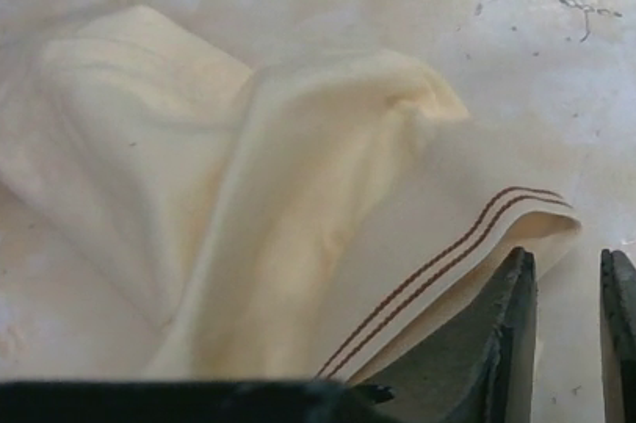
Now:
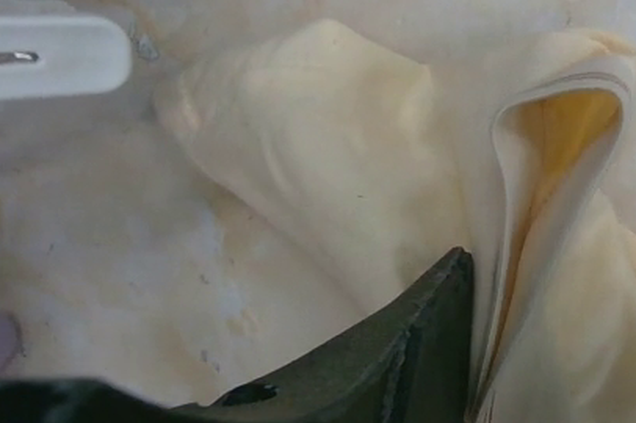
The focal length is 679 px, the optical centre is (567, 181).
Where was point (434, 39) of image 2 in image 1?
[250, 60]
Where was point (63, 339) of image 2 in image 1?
out of view
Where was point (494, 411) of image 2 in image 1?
out of view
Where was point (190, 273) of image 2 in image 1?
out of view
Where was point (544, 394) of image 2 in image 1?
out of view
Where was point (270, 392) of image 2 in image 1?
on the gripper
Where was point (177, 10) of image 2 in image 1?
out of view
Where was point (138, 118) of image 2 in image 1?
out of view
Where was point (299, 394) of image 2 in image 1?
on the gripper
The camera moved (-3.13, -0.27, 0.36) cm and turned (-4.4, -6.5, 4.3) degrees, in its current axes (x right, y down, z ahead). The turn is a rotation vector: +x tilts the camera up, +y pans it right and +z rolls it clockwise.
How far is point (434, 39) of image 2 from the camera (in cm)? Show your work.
In image 1: (250, 60)
Lens distortion: small
With the camera's turn undone = (250, 60) rotated by (4.4, 6.5, -4.3) degrees = (326, 33)
Shift in x = 326 - 434 = -108 px
Pixels from centre = 326 - 567 = -241 px
Depth = (focal length · move right - pixels from centre · move ahead) / shift = (679 · (-3.13) - (-241) · 0.36) / (-108) = (-2125.27 - (-86.76)) / (-108) = -2038.51 / (-108) = 18.9 cm
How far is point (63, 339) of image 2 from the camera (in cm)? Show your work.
In image 1: out of view, so can't triangulate
Estimated depth ≈ 19.7 cm
